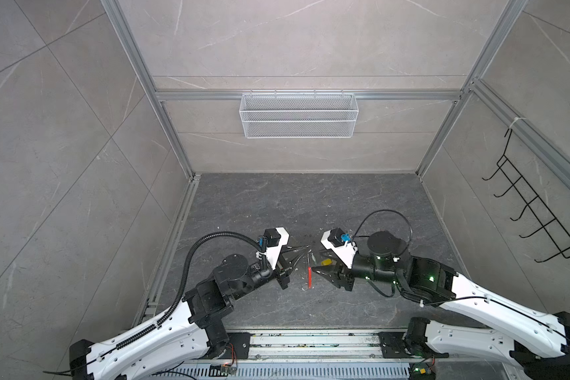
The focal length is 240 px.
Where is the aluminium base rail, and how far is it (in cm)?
(267, 346), 76.2 cm
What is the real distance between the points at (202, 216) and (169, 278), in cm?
27.7
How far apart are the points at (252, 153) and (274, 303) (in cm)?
67.7
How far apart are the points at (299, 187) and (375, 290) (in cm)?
67.8
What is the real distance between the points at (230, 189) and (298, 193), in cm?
33.1
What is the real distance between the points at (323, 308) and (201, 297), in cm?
46.9
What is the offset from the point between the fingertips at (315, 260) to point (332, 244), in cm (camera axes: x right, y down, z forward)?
2.8, -6.0, -9.4
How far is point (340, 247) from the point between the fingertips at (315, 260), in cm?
12.7
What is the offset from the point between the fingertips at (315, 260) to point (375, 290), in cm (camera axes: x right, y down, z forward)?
13.9, 5.8, -4.9
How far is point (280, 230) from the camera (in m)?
0.532
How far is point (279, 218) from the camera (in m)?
1.060
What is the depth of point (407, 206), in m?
1.109
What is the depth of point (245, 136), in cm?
95.6
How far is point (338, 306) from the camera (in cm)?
82.9
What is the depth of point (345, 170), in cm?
125.9
